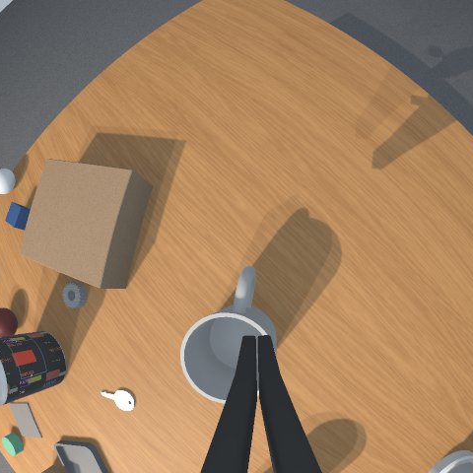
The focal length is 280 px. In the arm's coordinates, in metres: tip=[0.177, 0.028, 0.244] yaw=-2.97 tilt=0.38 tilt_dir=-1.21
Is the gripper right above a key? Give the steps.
Key: at (121, 399)
Spot straight below the gripper: (267, 314)
Error right in the image ≈ -0.171 m
Error up in the image ≈ -0.107 m
Image right, in the arm's axes = (cos(yaw), sin(yaw)) = (cos(-2.97), sin(-2.97)) = (-0.985, -0.171)
Image up, in the arm's axes = (-sin(yaw), cos(yaw)) = (0.171, -0.985)
Move = error right · image right + error up · image up = -0.171 · (-0.985, -0.171) + (-0.107) · (0.171, -0.985) = (0.150, 0.135) m
Goal = tip + move = (0.177, 0.028) + (0.150, 0.135) = (0.327, 0.163) m
Length of the move = √(0.150² + 0.135²) = 0.202 m
Lined up (within 0.02 m)? 0.202 ≥ 0.02, so no
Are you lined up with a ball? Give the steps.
Ball: at (4, 322)
Spot straight below the gripper: (267, 314)
Error right in the image ≈ -0.346 m
Error up in the image ≈ -0.031 m
Image right, in the arm's axes = (cos(yaw), sin(yaw)) = (cos(-2.97), sin(-2.97)) = (-0.985, -0.171)
Image up, in the arm's axes = (-sin(yaw), cos(yaw)) = (0.171, -0.985)
Move = error right · image right + error up · image up = -0.346 · (-0.985, -0.171) + (-0.031) · (0.171, -0.985) = (0.336, 0.090) m
Goal = tip + move = (0.177, 0.028) + (0.336, 0.090) = (0.513, 0.118) m
Length of the move = √(0.336² + 0.090²) = 0.348 m
Lined up (within 0.02 m)? 0.348 ≥ 0.02, so no
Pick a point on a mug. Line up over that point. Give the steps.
Mug: at (224, 341)
Spot straight below the gripper: (267, 314)
Error right in the image ≈ -0.044 m
Error up in the image ≈ -0.027 m
Image right, in the arm's axes = (cos(yaw), sin(yaw)) = (cos(-2.97), sin(-2.97)) = (-0.985, -0.171)
Image up, in the arm's axes = (-sin(yaw), cos(yaw)) = (0.171, -0.985)
Move = error right · image right + error up · image up = -0.044 · (-0.985, -0.171) + (-0.027) · (0.171, -0.985) = (0.039, 0.034) m
Goal = tip + move = (0.177, 0.028) + (0.039, 0.034) = (0.216, 0.062) m
Length of the move = √(0.039² + 0.034²) = 0.052 m
Lined up already (within 0.02 m)? 0.052 ≥ 0.02, so no
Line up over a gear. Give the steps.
Gear: at (71, 296)
Spot straight below the gripper: (267, 314)
Error right in the image ≈ -0.234 m
Error up in the image ≈ 0.013 m
Image right, in the arm's axes = (cos(yaw), sin(yaw)) = (cos(-2.97), sin(-2.97)) = (-0.985, -0.171)
Image up, in the arm's axes = (-sin(yaw), cos(yaw)) = (0.171, -0.985)
Move = error right · image right + error up · image up = -0.234 · (-0.985, -0.171) + 0.013 · (0.171, -0.985) = (0.233, 0.027) m
Goal = tip + move = (0.177, 0.028) + (0.233, 0.027) = (0.410, 0.055) m
Length of the move = √(0.233² + 0.027²) = 0.235 m
Lined up already (within 0.02 m)? 0.235 ≥ 0.02, so no
